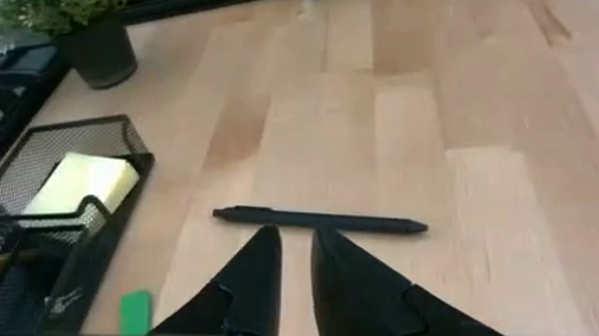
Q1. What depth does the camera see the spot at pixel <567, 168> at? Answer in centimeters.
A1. roughly 30.6 cm

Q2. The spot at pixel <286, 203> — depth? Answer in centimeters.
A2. roughly 32.9 cm

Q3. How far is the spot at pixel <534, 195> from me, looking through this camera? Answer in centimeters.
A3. roughly 29.6 cm

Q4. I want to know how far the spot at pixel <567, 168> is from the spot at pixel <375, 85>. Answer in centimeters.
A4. roughly 16.2 cm

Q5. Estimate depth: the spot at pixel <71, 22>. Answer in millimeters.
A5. roughly 422 mm

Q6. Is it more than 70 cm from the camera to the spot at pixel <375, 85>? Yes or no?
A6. no

